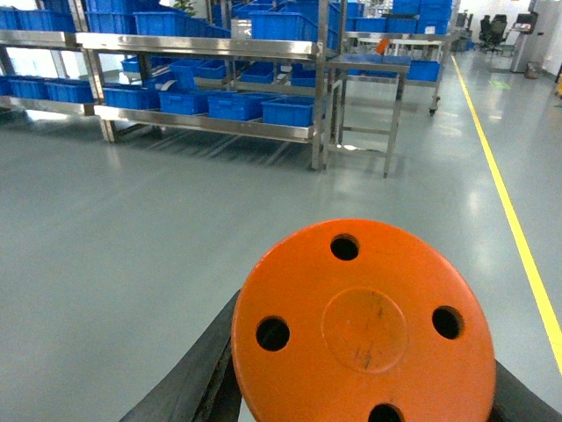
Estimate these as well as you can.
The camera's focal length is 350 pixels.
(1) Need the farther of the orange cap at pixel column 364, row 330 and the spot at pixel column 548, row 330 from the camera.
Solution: The spot at pixel column 548, row 330 is further away.
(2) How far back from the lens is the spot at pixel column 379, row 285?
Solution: Close to 6.7 cm.
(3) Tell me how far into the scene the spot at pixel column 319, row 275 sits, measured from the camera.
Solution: Approximately 6.8 cm.
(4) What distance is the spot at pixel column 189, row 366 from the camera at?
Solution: Around 7.1 cm.
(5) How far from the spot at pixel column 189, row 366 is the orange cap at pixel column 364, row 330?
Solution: 3.6 cm or so.
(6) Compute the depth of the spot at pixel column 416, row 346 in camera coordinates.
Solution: 6.5 cm, roughly.
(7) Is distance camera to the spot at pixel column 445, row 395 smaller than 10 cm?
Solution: Yep
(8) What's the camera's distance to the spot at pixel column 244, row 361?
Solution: Depth: 6.6 cm.
